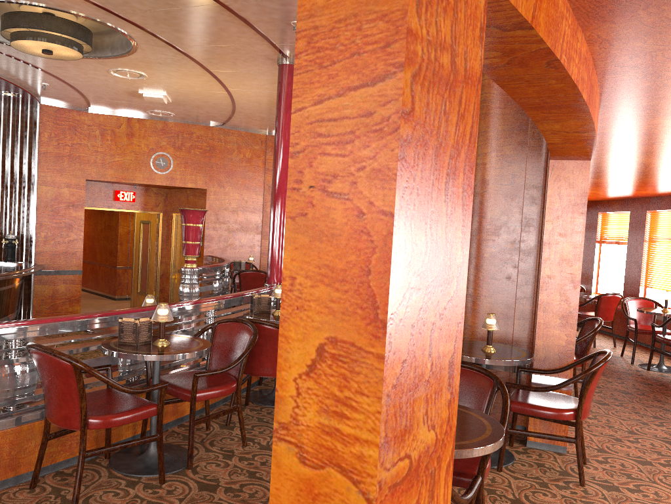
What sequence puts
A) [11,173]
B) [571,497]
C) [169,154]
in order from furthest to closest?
[169,154] > [11,173] > [571,497]

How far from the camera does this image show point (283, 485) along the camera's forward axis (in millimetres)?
1219

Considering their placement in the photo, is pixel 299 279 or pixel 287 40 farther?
pixel 287 40

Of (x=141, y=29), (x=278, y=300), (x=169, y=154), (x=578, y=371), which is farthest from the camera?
(x=169, y=154)

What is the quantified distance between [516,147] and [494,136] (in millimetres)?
190

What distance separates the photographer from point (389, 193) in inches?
41.6

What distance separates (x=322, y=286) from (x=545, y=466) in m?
3.30

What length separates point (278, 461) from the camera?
4.03 ft

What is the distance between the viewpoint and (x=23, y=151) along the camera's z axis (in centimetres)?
906

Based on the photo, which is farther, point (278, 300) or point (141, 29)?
point (141, 29)

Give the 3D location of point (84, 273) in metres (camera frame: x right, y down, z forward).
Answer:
(-6.06, 0.32, 14.05)

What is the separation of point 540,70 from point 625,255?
8602 millimetres

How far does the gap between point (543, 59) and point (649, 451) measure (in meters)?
3.54

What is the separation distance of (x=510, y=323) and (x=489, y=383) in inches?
65.4

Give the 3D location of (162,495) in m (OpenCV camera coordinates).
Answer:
(-0.92, 1.26, 3.11)

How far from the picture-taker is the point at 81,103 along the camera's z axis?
30.1 feet

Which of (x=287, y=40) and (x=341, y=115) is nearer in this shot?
(x=341, y=115)

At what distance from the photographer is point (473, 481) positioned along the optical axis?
2.15m

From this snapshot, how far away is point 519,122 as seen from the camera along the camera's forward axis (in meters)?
4.45

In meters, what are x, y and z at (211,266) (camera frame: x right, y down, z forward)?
(-1.71, 0.09, 8.04)

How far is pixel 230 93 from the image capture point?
25.5 feet

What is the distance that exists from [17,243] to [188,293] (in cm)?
357

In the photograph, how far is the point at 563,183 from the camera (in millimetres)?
4053
